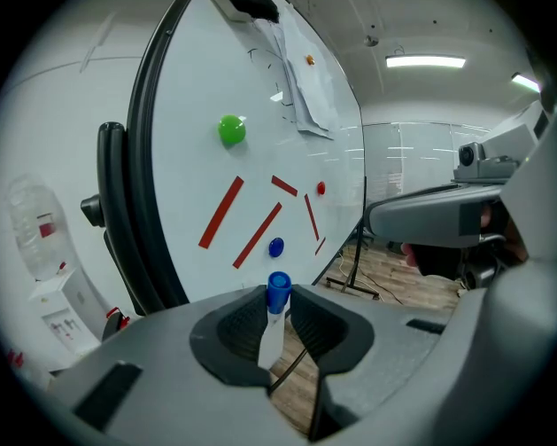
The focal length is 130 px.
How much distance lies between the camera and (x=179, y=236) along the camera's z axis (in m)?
0.10

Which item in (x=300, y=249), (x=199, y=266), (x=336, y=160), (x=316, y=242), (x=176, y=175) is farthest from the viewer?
(x=336, y=160)

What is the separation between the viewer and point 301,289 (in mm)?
101

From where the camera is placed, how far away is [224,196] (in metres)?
0.13

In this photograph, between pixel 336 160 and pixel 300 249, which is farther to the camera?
pixel 336 160

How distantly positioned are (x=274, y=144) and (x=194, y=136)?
0.10 m

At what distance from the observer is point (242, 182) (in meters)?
0.14

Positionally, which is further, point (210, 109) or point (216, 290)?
point (216, 290)

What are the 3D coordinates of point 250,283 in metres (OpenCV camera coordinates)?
(-0.038, 0.081, 0.168)

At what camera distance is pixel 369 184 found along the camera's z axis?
248.1 centimetres

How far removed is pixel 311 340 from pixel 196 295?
11.3 centimetres

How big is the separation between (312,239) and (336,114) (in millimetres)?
360

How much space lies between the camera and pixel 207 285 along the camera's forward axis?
0.12m

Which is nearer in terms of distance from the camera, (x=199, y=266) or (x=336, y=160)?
(x=199, y=266)

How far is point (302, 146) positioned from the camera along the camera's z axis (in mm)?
216

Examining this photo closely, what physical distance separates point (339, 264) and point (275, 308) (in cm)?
190.1

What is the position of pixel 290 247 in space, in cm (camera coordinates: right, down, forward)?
(2.0, 4.3, 22.7)

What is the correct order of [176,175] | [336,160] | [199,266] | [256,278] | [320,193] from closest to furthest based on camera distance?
[176,175] → [199,266] → [256,278] → [320,193] → [336,160]

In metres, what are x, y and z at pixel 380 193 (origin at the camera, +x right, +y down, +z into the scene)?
(2.147, -0.610, 2.388)

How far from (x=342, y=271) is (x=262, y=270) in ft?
5.73

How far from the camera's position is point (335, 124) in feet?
0.98

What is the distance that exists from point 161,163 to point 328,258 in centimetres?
44.8

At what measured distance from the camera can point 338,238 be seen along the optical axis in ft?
1.53
